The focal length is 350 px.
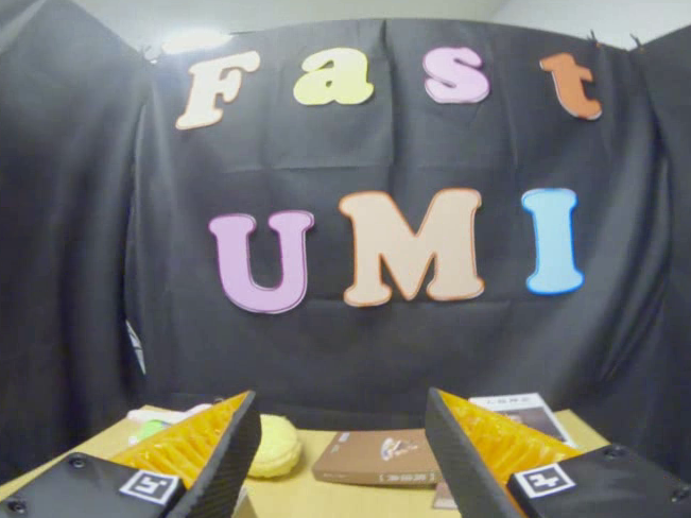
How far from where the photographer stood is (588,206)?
801 millimetres

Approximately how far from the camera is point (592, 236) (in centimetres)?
79.8

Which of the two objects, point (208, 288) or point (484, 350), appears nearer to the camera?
point (484, 350)

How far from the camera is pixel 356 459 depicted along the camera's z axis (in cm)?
57.1

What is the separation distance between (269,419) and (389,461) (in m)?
0.263

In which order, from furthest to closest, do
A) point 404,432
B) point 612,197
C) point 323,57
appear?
point 323,57 → point 612,197 → point 404,432

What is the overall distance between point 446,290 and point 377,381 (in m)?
0.350

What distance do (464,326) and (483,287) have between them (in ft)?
0.430

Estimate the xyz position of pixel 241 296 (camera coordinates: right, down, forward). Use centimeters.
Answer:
(-30.8, 12.7, 99.2)

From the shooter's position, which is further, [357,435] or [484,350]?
[484,350]

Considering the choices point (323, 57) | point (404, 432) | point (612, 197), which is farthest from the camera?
point (323, 57)

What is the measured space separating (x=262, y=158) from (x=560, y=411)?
1.258m

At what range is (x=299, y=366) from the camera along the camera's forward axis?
958 mm

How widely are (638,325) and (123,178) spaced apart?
171.3cm

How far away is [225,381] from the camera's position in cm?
98.7

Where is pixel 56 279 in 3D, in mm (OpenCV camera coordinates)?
(-776, 60, 696)

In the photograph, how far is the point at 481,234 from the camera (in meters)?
0.877

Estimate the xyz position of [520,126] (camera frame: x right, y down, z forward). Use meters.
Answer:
(0.500, -0.437, 0.844)

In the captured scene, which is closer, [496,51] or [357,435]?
[357,435]

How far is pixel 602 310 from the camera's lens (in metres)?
0.770

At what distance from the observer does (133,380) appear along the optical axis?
97.7cm

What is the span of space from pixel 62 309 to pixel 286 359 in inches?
26.83

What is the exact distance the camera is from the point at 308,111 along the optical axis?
3.192 ft
